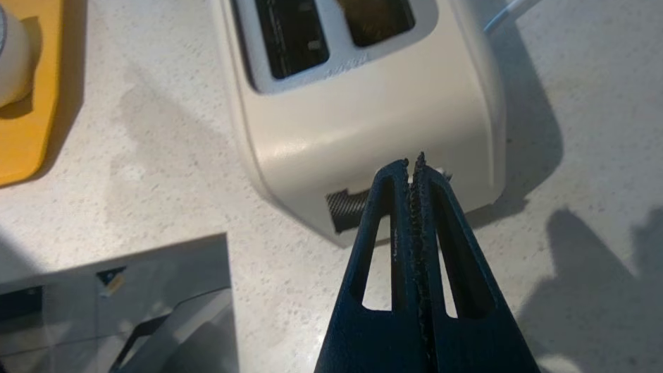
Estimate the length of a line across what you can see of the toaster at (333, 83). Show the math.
True size ≈ 12.2 cm
Edges: (228, 104), (490, 53)
Apparent size = √((490 − 228)² + (104 − 53)²) = 267 px
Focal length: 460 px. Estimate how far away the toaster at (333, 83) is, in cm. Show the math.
Distance = focal length × true size ÷ apparent size = 460 × 12.2 ÷ 267 = 21.0 cm
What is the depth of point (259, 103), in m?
0.213
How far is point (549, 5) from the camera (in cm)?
37.1
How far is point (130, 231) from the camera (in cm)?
42.1
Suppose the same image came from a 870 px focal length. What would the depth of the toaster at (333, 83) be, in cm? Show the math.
Distance = focal length × true size ÷ apparent size = 870 × 12.2 ÷ 267 = 39.8 cm
